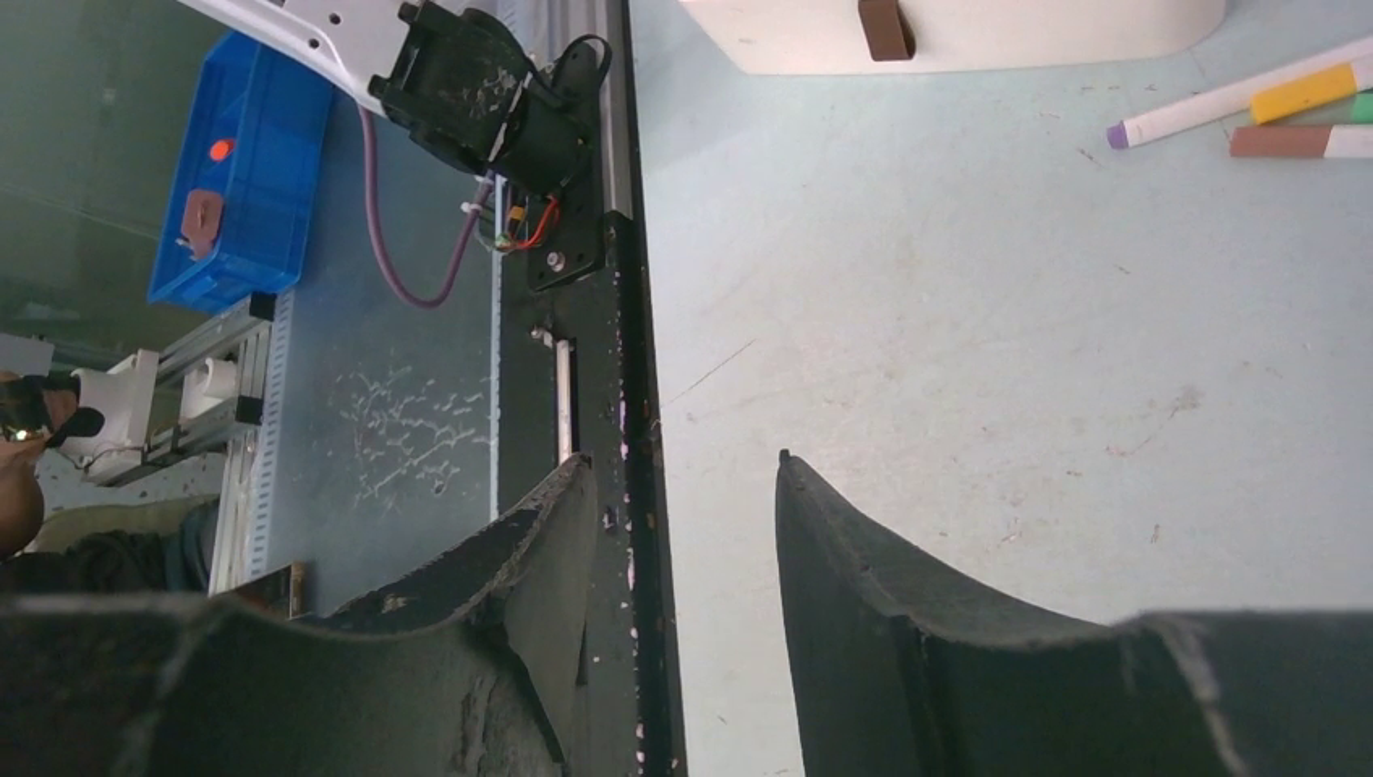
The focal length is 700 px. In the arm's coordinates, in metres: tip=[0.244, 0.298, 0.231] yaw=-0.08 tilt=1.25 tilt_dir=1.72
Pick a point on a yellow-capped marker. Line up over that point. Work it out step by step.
Yellow-capped marker: pixel (1331, 84)
Spot straight below the gripper: (952, 536)
Gap right in the picture ~ 0.166 m
Gap up in the picture ~ 0.163 m
Picture right, in the arm's axes = (cos(yaw), sin(yaw)) = (cos(-0.08), sin(-0.08)) = (0.997, -0.080)
Picture up, in the arm's axes = (-sin(yaw), cos(yaw)) = (0.080, 0.997)
Move = gap right * picture right + gap up * picture up = 0.166 * (0.997, -0.080) + 0.163 * (0.080, 0.997) = (0.179, 0.149) m
New position = tip + move = (0.244, 0.298) + (0.179, 0.149) = (0.423, 0.447) m
Length of the move = sqrt(0.179**2 + 0.149**2) = 0.233 m
Lined up before moving (within 0.02 m)? 0.233 >= 0.02, so no
